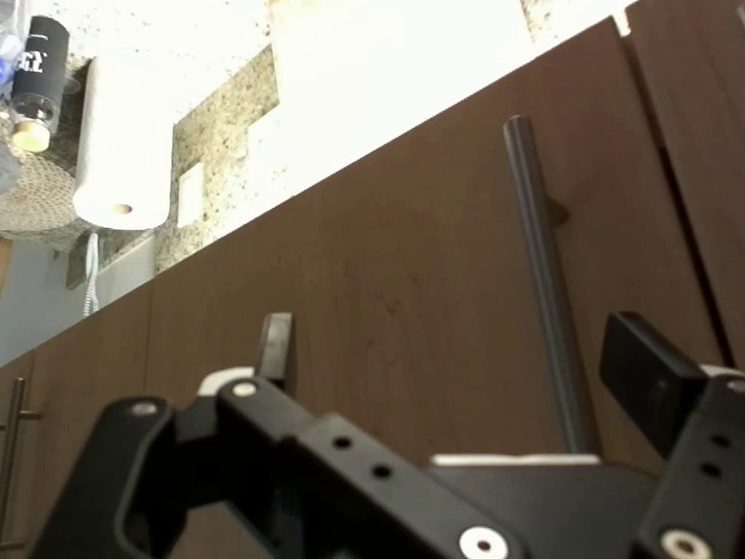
Query: Suppose wrapping paper unrolled sideways across the frame reached the metal handle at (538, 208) first and the paper towel roll second. Which edge, right or left, did it start at?
Result: right
Query: To slide the paper towel roll toward the metal handle, which way should I push it, left or right, from the camera's view?
Result: right
Query: If depth is the z coordinate along the optical axis, pointing away from the lens, is the depth of the metal handle lower than that of the paper towel roll?
Result: yes
